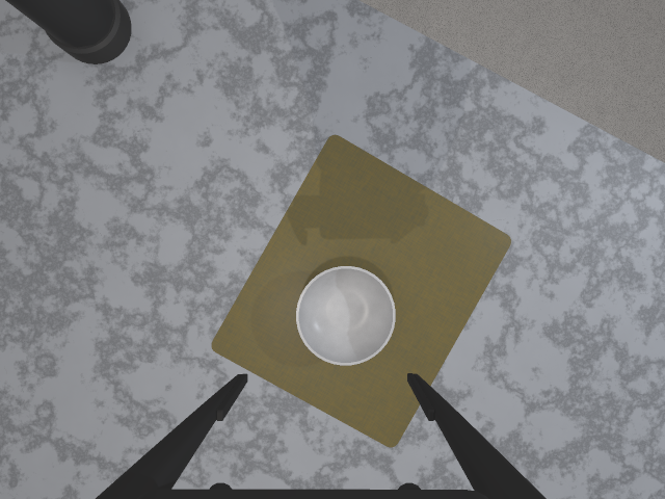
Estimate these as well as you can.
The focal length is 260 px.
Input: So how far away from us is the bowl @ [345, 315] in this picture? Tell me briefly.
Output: Measured from the camera, the bowl @ [345, 315] is 32.2 centimeters away.
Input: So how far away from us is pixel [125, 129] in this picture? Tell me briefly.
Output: Measured from the camera, pixel [125, 129] is 31.6 centimeters away.
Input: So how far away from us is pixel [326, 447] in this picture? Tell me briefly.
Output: Measured from the camera, pixel [326, 447] is 32.7 centimeters away.
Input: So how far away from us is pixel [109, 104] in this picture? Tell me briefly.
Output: Measured from the camera, pixel [109, 104] is 31.5 centimeters away.
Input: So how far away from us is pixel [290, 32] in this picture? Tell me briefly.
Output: Measured from the camera, pixel [290, 32] is 32.0 centimeters away.
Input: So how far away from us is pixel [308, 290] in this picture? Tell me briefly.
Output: Measured from the camera, pixel [308, 290] is 30.0 centimeters away.
